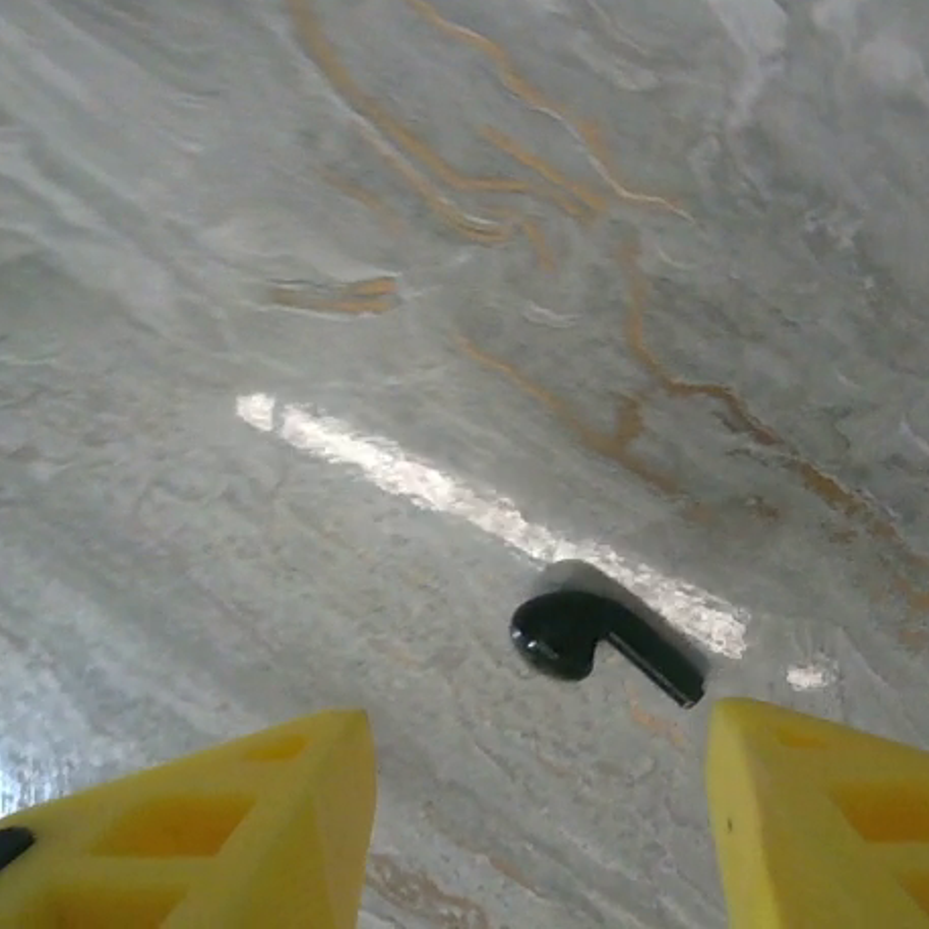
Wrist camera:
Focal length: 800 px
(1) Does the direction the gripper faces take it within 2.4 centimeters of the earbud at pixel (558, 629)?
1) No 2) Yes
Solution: 2
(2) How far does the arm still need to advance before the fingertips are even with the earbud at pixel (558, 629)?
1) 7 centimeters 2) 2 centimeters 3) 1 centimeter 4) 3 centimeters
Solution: 4
